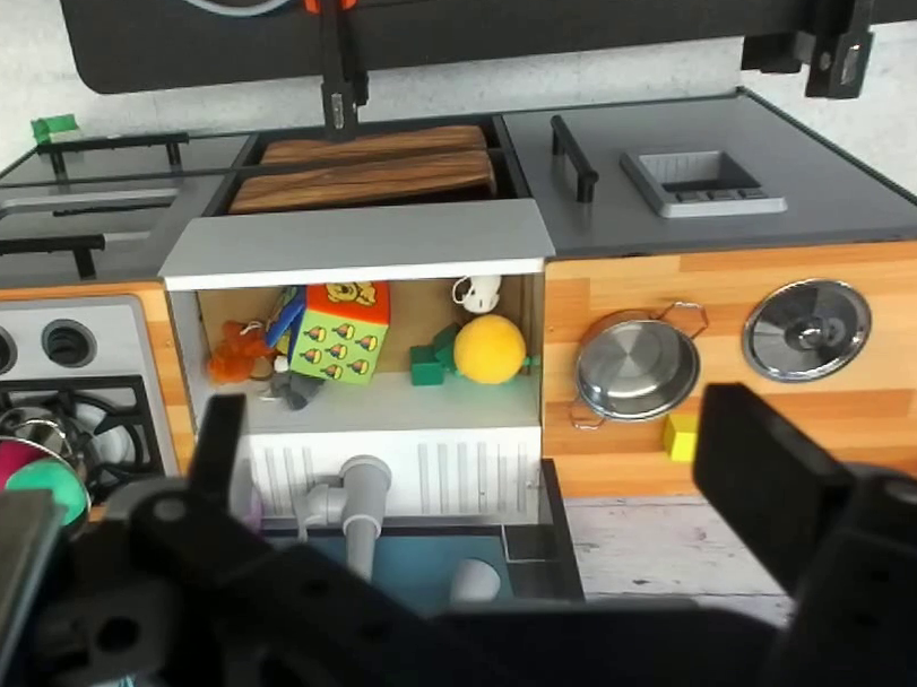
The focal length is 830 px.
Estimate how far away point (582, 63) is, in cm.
118.0
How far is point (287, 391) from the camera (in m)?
0.847
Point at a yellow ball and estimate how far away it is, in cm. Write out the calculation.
Position in the image: (489, 350)
Edges: (453, 349), (525, 349)
Size in pixels = 525 - 453 = 72 px
Physical size ≈ 6.7 cm
Depth = focal length · physical size / size in pixels = 830 · 6.7 / 72 = 77.2 cm
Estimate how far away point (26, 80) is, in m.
1.281
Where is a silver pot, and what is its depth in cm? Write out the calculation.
Position in the image: (640, 365)
Edges: (575, 375), (699, 355)
Size in pixels = √((699 - 575)² + (375 - 355)²) = 126 px
Physical size ≈ 10.6 cm
Depth = focal length · physical size / size in pixels = 830 · 10.6 / 126 = 69.8 cm
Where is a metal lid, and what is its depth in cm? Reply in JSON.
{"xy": [805, 331], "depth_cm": 72.2}
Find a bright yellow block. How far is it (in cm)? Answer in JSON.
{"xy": [675, 446], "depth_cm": 76.6}
